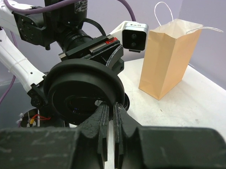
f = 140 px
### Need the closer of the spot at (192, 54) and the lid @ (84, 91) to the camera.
lid @ (84, 91)

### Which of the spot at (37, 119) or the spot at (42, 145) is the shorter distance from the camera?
spot at (42, 145)

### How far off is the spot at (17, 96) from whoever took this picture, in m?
0.614

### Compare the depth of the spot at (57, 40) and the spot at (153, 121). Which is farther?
spot at (153, 121)

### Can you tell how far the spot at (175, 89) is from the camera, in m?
0.654

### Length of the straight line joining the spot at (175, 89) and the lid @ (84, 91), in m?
0.608

